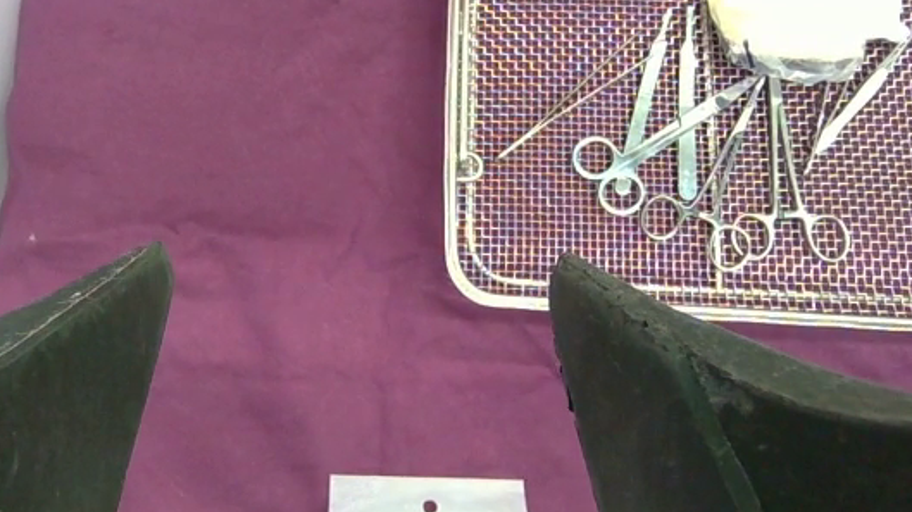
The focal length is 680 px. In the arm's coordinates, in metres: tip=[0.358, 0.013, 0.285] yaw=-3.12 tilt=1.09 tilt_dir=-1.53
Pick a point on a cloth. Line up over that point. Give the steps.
Cloth: at (228, 95)
Where the gripper would land: (378, 305)
Error right in the picture ≈ -0.099 m
Error up in the picture ≈ 0.136 m
Picture right, in the arm's axes = (cos(yaw), sin(yaw)) = (cos(-3.12), sin(-3.12)) = (-1.000, -0.022)
Picture up, in the arm's axes = (-sin(yaw), cos(yaw)) = (0.022, -1.000)
Move = error right × picture right + error up × picture up = -0.099 × (-1.000, -0.022) + 0.136 × (0.022, -1.000) = (0.102, -0.134) m
New position = tip + move = (0.358, 0.013) + (0.102, -0.134) = (0.460, -0.121) m
Length of the move = √(0.102² + (-0.134)²) = 0.168 m
Lined up to begin with (within 0.02 m)? 0.168 ≥ 0.02, so no
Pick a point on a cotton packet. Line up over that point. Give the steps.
Cotton packet: at (795, 12)
Where the gripper would land: (378, 305)
Error right in the picture ≈ 0.252 m
Error up in the picture ≈ 0.172 m
Picture right, in the arm's axes = (cos(yaw), sin(yaw)) = (cos(-3.12), sin(-3.12)) = (-1.000, -0.022)
Picture up, in the arm's axes = (-sin(yaw), cos(yaw)) = (0.022, -1.000)
Move = error right × picture right + error up × picture up = 0.252 × (-1.000, -0.022) + 0.172 × (0.022, -1.000) = (-0.248, -0.178) m
New position = tip + move = (0.358, 0.013) + (-0.248, -0.178) = (0.110, -0.165) m
Length of the move = √((-0.248)² + (-0.178)²) = 0.305 m
Lined up to begin with (within 0.02 m)? 0.305 ≥ 0.02, so no
